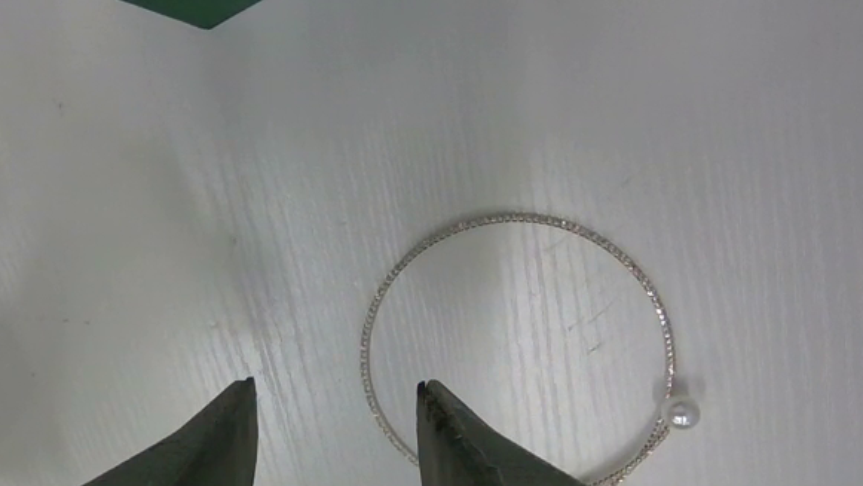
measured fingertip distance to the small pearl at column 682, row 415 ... 13.4 centimeters.
